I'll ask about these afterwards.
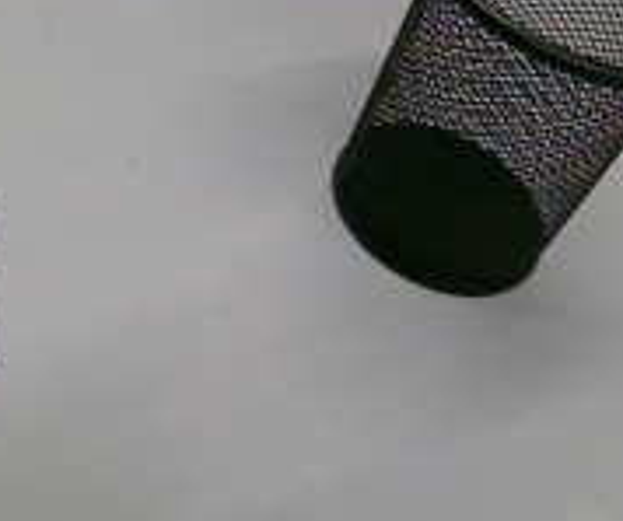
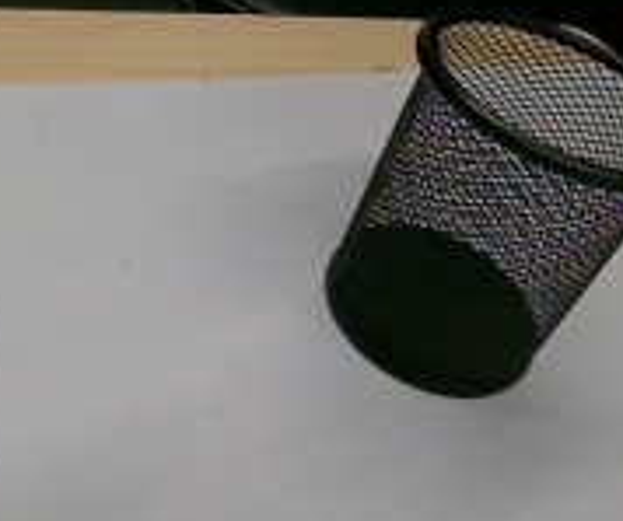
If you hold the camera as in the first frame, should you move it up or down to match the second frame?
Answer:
up
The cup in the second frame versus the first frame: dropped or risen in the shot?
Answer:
dropped
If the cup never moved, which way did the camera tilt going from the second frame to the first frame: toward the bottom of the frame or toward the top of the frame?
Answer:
toward the bottom of the frame
